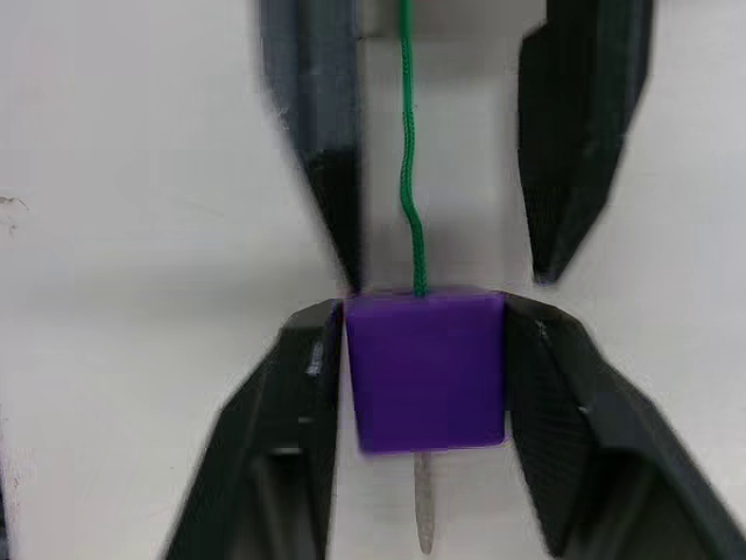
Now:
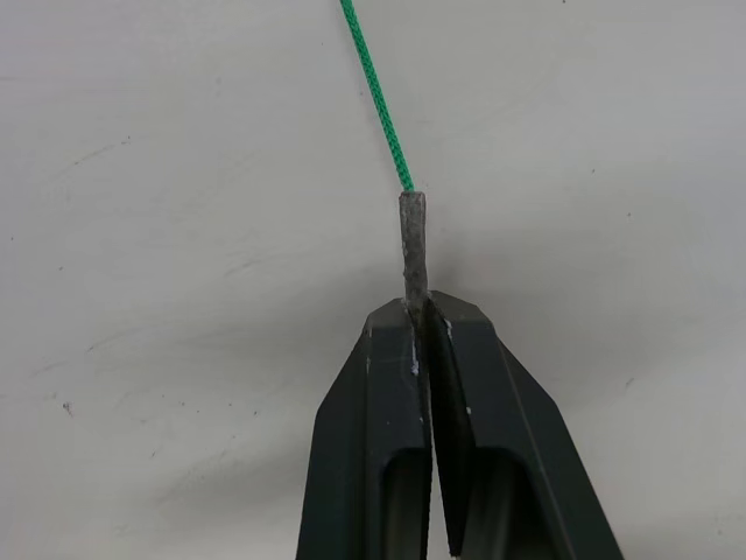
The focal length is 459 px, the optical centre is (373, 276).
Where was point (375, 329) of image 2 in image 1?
on the gripper
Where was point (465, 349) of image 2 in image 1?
on the gripper
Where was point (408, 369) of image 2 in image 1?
on the gripper
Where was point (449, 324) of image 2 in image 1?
on the gripper
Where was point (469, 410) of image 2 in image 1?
on the gripper
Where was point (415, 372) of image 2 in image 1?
on the gripper
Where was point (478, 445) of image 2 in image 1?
on the gripper
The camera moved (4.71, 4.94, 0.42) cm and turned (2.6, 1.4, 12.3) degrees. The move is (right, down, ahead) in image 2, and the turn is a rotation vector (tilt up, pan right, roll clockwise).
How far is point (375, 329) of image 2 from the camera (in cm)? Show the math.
In image 1: it moves with the camera, so can't triangulate
Estimated depth ≈ 7.6 cm
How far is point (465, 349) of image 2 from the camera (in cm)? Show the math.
In image 1: it moves with the camera, so can't triangulate
Estimated depth ≈ 7.1 cm
